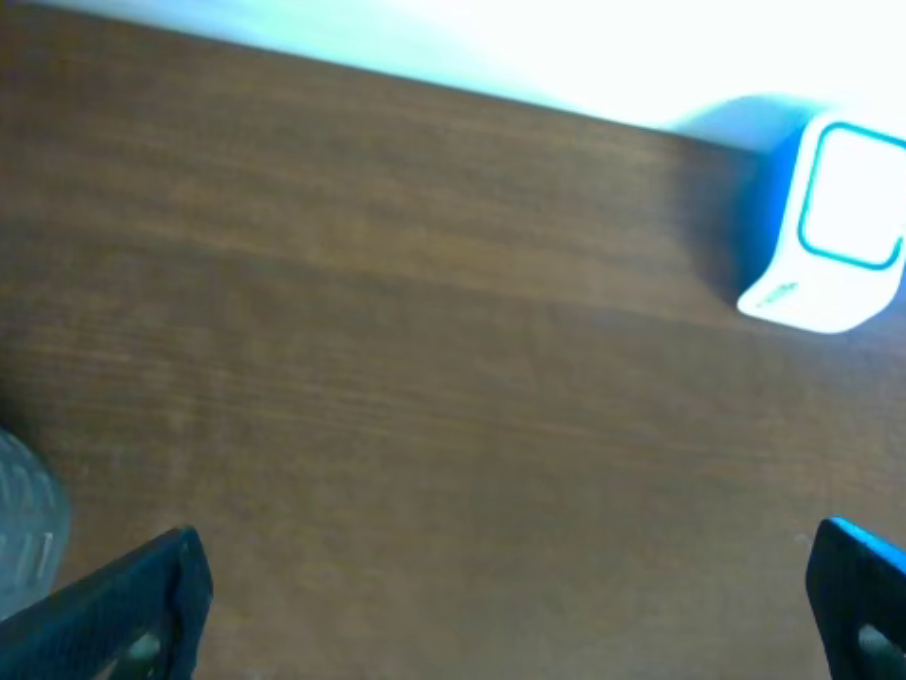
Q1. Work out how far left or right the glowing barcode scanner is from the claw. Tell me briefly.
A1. My estimate is 20.8 centimetres right.

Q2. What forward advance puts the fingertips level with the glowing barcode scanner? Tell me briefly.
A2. Around 32.1 centimetres forward.

